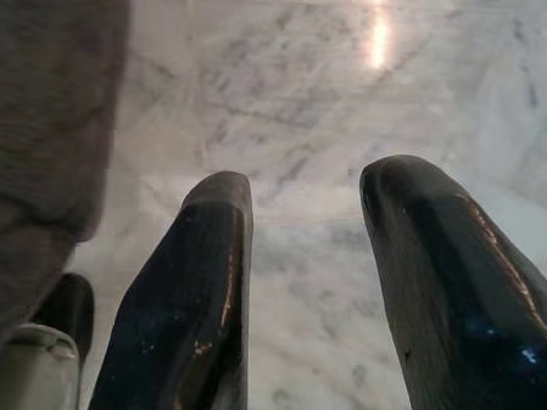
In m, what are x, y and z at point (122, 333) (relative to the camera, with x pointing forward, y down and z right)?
(0.061, 0.016, -0.019)

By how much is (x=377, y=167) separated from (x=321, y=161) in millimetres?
621

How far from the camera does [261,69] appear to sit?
27.64 inches

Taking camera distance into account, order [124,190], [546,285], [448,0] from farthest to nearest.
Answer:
[448,0]
[124,190]
[546,285]

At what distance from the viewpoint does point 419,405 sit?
78mm

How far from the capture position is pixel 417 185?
0.264 feet

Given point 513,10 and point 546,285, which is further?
point 513,10

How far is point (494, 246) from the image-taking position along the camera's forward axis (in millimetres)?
70

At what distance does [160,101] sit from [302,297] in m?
0.34

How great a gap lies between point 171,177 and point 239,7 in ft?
0.87

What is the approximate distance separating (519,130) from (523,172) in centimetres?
6.8

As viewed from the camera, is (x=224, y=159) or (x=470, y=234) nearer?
(x=470, y=234)

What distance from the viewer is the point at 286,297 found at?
702 millimetres

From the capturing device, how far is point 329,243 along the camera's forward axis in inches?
28.46

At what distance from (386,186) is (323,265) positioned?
25.26 inches

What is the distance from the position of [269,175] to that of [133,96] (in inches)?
8.60

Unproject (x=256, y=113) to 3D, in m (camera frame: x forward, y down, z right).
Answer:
(0.699, -0.130, -0.025)

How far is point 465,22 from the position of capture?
31.62 inches

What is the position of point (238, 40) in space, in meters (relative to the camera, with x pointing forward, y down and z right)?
(0.694, -0.235, -0.050)

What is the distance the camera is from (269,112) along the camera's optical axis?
27.71 inches

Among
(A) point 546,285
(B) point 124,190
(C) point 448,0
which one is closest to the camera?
(A) point 546,285

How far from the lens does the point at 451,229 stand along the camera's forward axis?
70mm

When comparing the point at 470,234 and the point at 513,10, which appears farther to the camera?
the point at 513,10
